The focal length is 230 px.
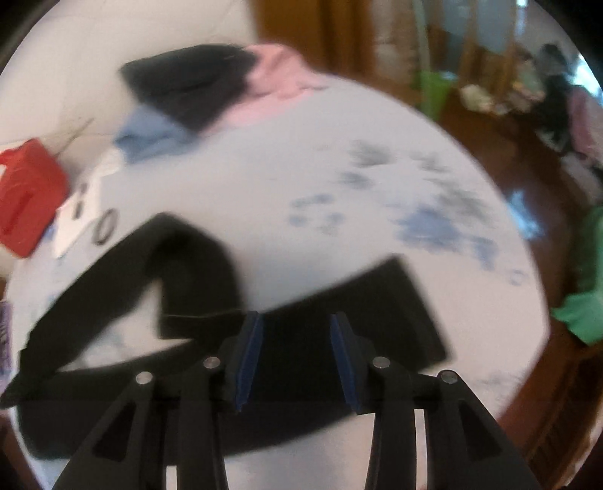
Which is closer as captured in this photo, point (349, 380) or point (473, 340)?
point (349, 380)

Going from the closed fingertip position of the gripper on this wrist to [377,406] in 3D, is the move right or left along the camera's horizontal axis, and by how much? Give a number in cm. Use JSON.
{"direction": "right", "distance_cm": 2.5}

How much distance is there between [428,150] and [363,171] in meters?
0.114

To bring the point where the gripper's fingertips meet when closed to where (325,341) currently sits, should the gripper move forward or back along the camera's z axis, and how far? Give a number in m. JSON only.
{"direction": "forward", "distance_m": 0.053}

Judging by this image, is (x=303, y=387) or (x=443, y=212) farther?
(x=443, y=212)

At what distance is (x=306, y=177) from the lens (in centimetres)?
25.9

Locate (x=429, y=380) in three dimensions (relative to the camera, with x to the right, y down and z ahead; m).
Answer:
(0.049, 0.046, 0.068)

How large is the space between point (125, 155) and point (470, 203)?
574 millimetres

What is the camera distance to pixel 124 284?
233mm

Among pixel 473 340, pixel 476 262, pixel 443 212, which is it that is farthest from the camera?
pixel 443 212

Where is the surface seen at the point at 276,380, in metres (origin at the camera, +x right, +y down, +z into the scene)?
(-0.017, 0.101, 0.173)

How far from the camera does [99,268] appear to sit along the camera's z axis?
0.251 meters

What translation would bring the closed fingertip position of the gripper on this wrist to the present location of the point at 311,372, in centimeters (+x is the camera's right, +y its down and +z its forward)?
(1.0, 5.6, 4.3)

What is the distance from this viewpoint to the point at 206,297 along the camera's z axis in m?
0.212

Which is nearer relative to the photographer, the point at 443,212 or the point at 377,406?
the point at 377,406

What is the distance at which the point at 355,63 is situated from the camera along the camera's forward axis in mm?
683

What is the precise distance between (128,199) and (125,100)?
0.506m

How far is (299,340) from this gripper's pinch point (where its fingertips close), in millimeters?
64

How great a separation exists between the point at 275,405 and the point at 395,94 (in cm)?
106.0

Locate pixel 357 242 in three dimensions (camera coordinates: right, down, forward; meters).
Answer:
(0.057, -0.014, 0.216)

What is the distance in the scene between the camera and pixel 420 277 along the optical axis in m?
0.192

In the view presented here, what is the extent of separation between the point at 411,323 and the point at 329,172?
18.7 centimetres

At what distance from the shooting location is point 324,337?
183mm

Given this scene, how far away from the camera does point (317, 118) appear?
12.35 inches

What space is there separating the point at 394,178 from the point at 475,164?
0.487 ft

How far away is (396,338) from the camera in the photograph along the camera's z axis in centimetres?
17.4

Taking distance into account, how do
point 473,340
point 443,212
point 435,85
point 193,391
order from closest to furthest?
point 193,391
point 473,340
point 443,212
point 435,85
